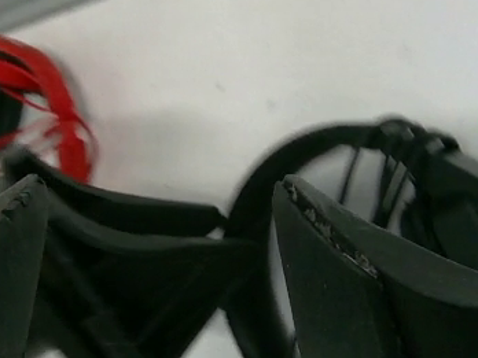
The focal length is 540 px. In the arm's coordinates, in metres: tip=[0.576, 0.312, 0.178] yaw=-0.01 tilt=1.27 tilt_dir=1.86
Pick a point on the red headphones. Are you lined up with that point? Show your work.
Red headphones: at (10, 65)
Going straight down, the gripper lands at: (401, 226)
Error right in the image: about -0.268 m
Error up in the image: about 0.142 m
Image right, in the arm's axes = (cos(yaw), sin(yaw)) = (cos(-0.01), sin(-0.01)) = (1.000, -0.010)
Image up, in the arm's axes = (-sin(yaw), cos(yaw)) = (0.010, 1.000)
Move = error right * image right + error up * image up = -0.268 * (1.000, -0.010) + 0.142 * (0.010, 1.000) = (-0.267, 0.145) m
Goal = tip + move = (0.576, 0.312) + (-0.267, 0.145) = (0.309, 0.457) m
Length of the move = sqrt((-0.267)^2 + 0.145^2) = 0.304 m
Lined up (within 0.02 m)? 0.304 >= 0.02, so no
